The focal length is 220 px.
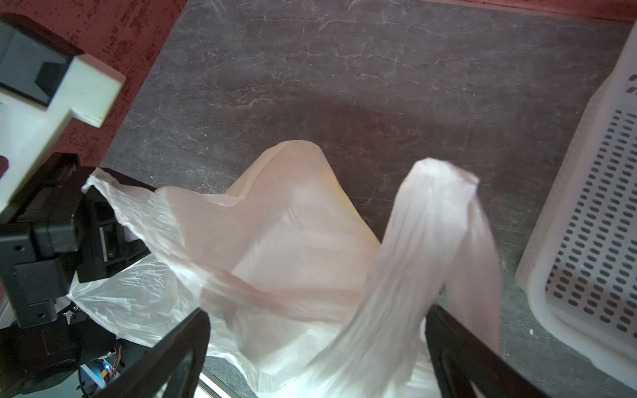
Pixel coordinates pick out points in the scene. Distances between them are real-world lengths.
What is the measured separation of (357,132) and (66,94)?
0.343 metres

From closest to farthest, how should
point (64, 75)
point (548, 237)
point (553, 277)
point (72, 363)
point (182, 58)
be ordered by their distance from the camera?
point (64, 75), point (548, 237), point (553, 277), point (72, 363), point (182, 58)

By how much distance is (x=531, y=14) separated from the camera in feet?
1.184

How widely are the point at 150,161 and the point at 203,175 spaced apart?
5.64 inches

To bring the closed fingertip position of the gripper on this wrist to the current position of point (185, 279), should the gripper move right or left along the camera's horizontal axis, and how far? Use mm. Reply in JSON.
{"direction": "left", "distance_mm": 65}

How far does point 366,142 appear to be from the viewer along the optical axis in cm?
38.0

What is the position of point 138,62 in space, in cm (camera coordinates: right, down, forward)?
(-44.5, -30.9, 56.1)

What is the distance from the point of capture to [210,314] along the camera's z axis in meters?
0.116

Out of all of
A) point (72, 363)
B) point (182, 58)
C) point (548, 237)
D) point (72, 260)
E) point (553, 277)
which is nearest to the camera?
point (72, 260)

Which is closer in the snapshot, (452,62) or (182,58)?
(452,62)

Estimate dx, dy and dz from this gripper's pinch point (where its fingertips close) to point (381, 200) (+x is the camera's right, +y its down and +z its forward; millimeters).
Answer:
(106, -40, 261)

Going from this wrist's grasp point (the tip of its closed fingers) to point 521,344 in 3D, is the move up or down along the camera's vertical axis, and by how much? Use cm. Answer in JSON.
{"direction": "down", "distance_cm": 12.7}

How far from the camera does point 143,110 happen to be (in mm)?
519

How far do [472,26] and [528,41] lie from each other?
0.277ft

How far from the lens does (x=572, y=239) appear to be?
0.284m

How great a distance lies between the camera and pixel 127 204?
0.444 feet

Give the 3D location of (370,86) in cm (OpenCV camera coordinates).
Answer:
(9.9, -17.9, 39.9)

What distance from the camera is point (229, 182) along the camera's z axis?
0.424 m

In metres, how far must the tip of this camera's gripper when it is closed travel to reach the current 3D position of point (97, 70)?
0.162

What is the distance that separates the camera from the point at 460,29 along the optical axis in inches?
15.04

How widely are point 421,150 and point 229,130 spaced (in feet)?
1.178

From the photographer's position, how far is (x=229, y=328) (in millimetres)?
120

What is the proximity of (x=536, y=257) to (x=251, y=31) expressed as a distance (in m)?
0.594

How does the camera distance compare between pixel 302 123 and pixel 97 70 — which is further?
pixel 302 123

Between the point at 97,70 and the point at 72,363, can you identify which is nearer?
the point at 97,70

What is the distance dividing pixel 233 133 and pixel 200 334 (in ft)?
1.353

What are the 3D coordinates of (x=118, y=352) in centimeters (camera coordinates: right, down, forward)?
(-34.7, 26.3, 39.3)
